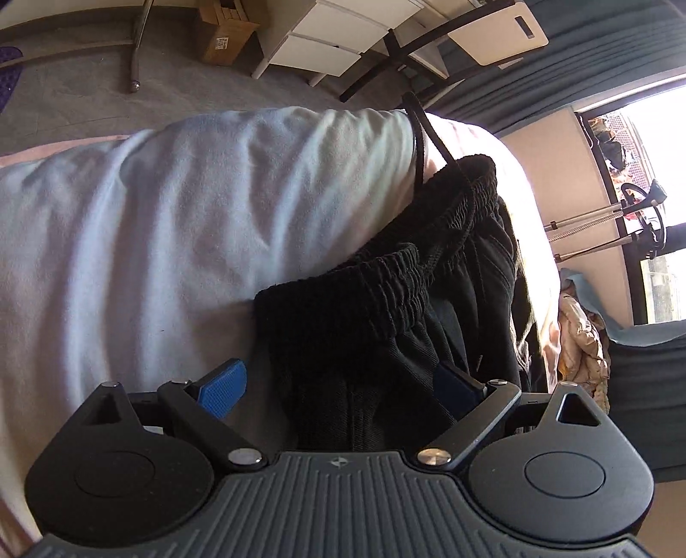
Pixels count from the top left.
The camera is separated from the spot at pixel 296,15 by 72.5 cm.
As far as I can tell, the spot at pixel 103,287 is 13.4 cm from the camera.
The spot at pixel 402,40 has a depth from the camera of 96.6 cm.
The direct distance between the spot at pixel 268,391 and the spot at pixel 579,289 works out to 158.6 cm.
The range from the camera to the spot at pixel 190,322 is 15.8 cm.
The spot at pixel 268,391 sits 17.3 cm from the camera.
Comparing the spot at pixel 579,289 and the spot at pixel 161,362, the more distant object is the spot at pixel 579,289.
